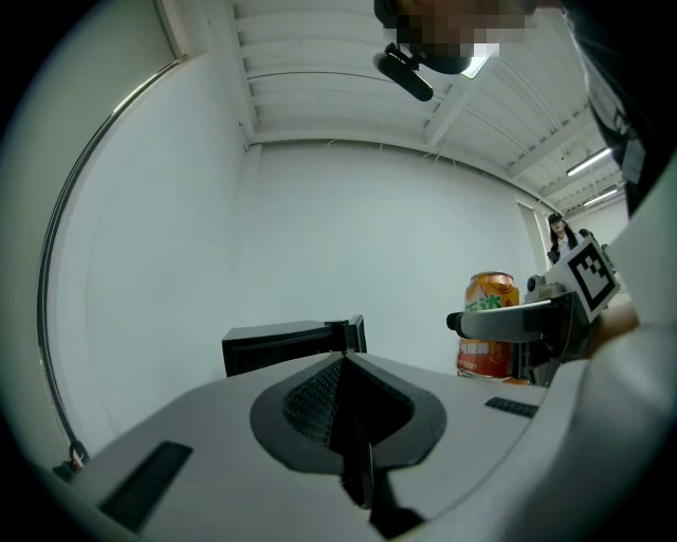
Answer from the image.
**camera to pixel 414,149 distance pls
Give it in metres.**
1.554

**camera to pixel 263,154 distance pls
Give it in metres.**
1.318

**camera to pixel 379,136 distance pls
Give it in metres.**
1.327

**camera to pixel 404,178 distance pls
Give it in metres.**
1.454

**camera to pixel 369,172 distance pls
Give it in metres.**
1.411

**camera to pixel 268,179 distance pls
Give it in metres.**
1.277

